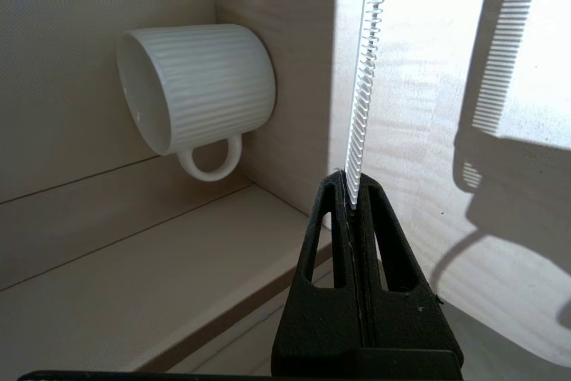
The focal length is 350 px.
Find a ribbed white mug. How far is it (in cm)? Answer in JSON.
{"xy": [194, 69], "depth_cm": 24.3}
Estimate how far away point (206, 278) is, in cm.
25.7
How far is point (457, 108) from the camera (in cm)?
19.0
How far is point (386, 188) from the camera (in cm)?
24.5
